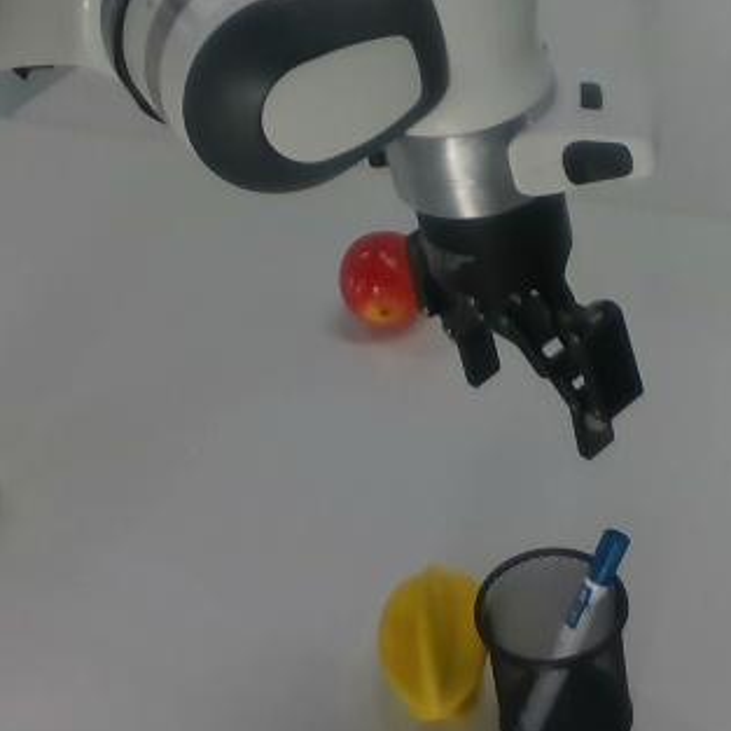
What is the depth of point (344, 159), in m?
0.590
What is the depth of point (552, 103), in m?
0.646
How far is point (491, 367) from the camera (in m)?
0.821
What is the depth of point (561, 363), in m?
0.722
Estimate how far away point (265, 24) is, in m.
0.550
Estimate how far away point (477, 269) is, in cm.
68.4
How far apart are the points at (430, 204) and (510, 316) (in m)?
0.090
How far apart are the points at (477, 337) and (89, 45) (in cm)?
28.0
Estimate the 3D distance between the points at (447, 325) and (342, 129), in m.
0.241
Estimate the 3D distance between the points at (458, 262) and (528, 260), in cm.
3.4
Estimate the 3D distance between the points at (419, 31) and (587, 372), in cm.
20.7
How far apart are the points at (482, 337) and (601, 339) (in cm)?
12.9
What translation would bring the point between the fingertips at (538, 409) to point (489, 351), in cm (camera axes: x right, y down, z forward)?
-2.7, -3.1, 2.3
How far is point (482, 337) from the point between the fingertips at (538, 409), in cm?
5.2
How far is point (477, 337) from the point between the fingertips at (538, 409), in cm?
5.3
